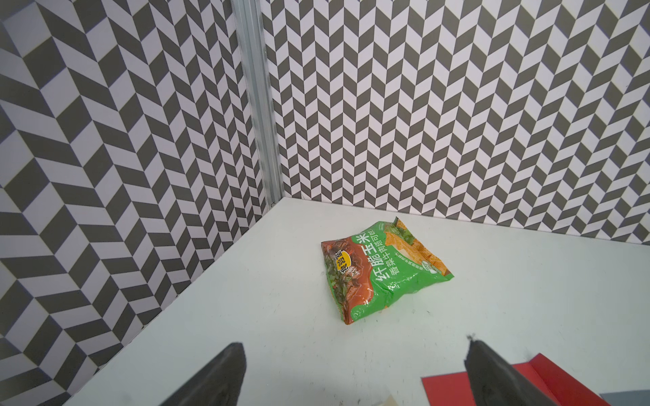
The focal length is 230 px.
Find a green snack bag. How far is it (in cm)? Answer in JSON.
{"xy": [380, 265], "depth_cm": 27.8}
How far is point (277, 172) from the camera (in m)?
0.520
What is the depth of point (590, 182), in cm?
38.8
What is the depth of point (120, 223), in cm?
25.2
